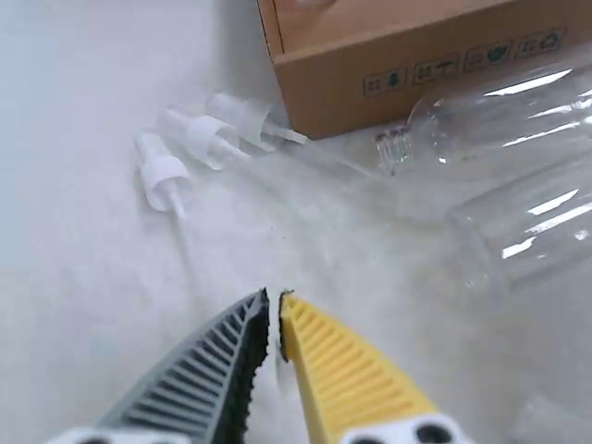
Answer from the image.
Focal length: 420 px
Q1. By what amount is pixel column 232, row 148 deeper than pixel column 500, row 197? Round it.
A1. Approx. 5 centimetres

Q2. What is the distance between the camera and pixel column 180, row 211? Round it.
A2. Approx. 24 centimetres

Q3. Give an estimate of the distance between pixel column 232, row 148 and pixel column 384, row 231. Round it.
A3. Approx. 11 centimetres

